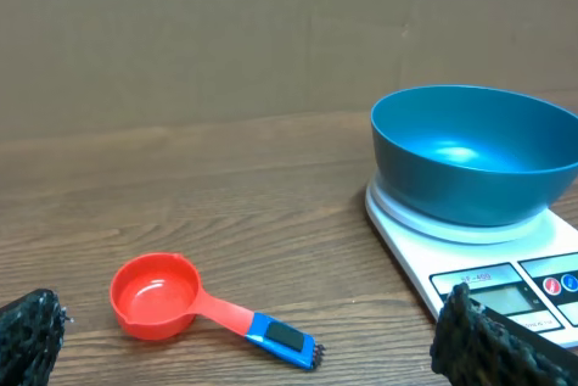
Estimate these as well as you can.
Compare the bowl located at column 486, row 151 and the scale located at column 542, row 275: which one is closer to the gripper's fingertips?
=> The scale.
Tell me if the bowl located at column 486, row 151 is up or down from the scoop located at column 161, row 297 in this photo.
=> Up.
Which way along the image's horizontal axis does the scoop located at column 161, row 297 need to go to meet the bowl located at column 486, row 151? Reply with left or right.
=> Right.
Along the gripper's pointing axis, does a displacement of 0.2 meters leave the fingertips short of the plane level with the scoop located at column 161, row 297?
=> No.
